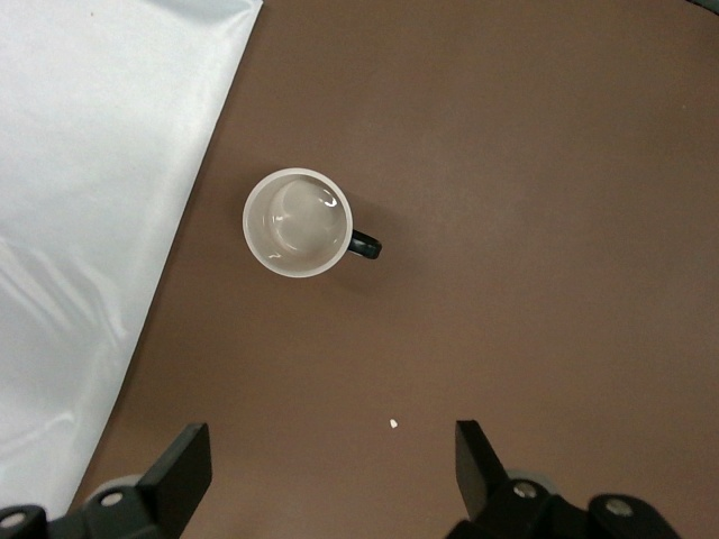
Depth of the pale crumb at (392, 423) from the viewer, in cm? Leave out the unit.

50.1

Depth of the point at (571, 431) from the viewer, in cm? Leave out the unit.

50.3

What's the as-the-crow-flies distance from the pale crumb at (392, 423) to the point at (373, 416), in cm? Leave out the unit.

2.4

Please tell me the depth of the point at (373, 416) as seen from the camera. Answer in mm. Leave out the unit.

499

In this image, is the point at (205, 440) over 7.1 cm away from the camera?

yep

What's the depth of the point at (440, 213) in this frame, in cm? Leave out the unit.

46.1

